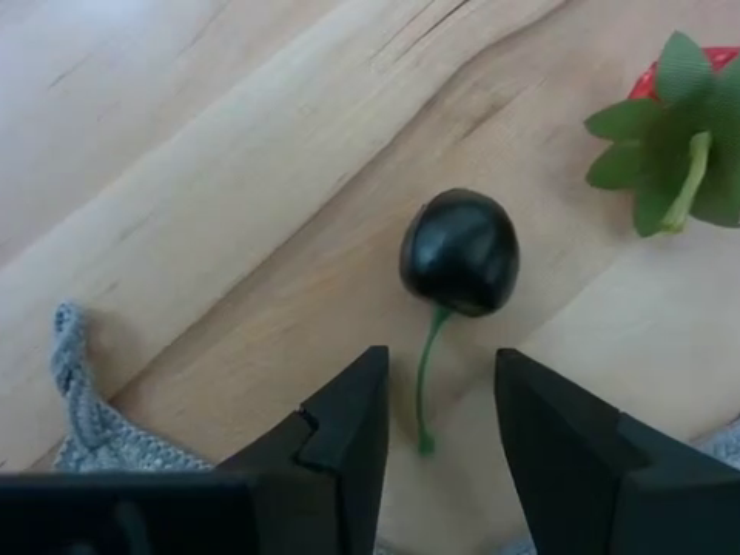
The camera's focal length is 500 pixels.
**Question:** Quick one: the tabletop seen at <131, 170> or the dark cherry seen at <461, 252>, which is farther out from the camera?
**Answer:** The tabletop.

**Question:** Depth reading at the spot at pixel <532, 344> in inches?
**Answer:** 4 inches.

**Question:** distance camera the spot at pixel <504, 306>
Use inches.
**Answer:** 4 inches.

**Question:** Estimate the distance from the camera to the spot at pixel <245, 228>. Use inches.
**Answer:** 5 inches.

